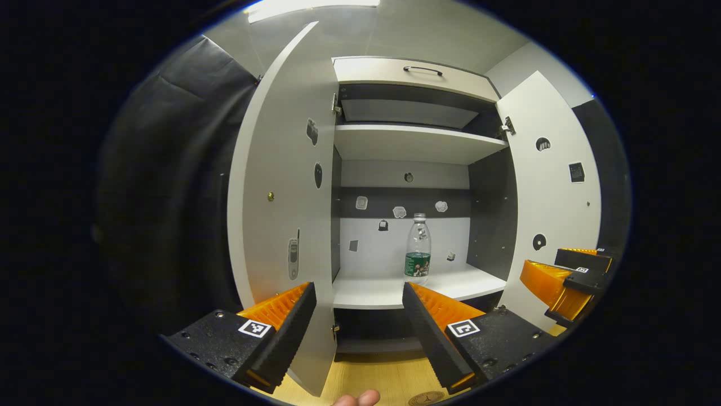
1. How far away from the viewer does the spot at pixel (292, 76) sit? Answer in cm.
Estimated at 12.6 cm.
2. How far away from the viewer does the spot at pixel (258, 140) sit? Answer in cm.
Estimated at 10.0 cm.
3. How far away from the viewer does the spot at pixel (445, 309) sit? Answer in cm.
Estimated at 8.8 cm.
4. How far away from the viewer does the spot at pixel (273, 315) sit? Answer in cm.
Estimated at 8.4 cm.
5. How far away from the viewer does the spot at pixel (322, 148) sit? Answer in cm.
Estimated at 27.5 cm.
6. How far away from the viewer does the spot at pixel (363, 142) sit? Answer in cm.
Estimated at 45.6 cm.
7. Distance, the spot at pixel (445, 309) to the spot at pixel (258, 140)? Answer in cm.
~17.6 cm
